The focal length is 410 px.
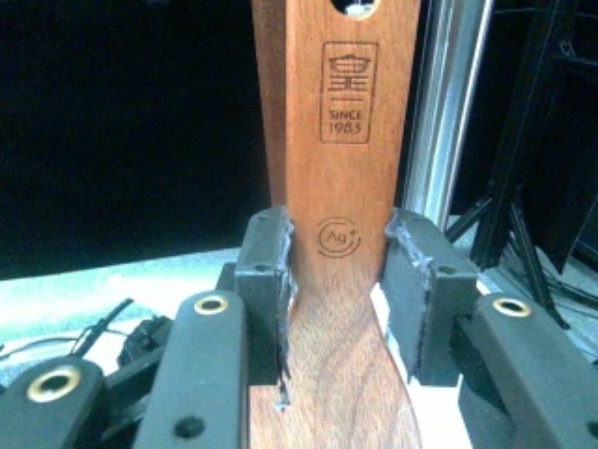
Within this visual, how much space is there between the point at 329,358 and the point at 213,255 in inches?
56.51

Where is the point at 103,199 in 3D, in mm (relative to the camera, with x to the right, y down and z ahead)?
(-576, -75, 1192)

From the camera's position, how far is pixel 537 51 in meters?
1.131

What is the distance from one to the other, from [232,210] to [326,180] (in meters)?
1.265

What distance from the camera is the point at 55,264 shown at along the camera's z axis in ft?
4.160

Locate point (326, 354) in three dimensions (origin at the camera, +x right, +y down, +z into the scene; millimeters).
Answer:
(7, 34, 108)

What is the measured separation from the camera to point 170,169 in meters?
1.196

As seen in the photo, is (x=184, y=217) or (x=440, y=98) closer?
(x=440, y=98)

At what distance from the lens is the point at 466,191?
156.0 centimetres

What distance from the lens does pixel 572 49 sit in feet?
3.674

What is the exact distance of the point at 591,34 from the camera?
107.8 cm

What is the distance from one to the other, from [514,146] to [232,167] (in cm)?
89.7

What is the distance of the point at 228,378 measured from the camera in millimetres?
54

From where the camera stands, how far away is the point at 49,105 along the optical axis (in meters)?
1.012

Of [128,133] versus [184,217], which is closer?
[128,133]

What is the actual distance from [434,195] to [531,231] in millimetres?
1542

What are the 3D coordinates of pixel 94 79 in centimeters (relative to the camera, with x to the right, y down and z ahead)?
(-51.1, -36.2, 100.7)

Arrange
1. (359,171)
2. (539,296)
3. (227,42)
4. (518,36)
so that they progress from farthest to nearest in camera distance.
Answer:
1. (539,296)
2. (518,36)
3. (227,42)
4. (359,171)

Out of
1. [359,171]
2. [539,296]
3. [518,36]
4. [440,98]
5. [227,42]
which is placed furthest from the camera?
[539,296]

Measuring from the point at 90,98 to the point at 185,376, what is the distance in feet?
3.787

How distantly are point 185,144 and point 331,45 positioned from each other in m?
1.155

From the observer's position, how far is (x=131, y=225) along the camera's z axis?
126.7cm

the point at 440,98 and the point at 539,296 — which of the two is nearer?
the point at 440,98
